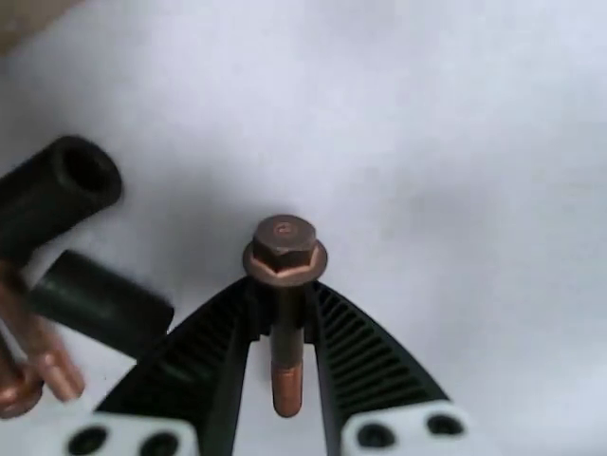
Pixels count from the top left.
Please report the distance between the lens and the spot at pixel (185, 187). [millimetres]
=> 117 mm
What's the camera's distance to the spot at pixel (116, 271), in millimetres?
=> 134 mm
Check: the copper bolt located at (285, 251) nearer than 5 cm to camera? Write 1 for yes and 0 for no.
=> 0
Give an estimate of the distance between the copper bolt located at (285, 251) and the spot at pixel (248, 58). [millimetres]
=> 47 mm
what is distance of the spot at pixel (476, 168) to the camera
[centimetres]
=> 11 cm
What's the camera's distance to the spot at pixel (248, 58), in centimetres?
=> 10 cm
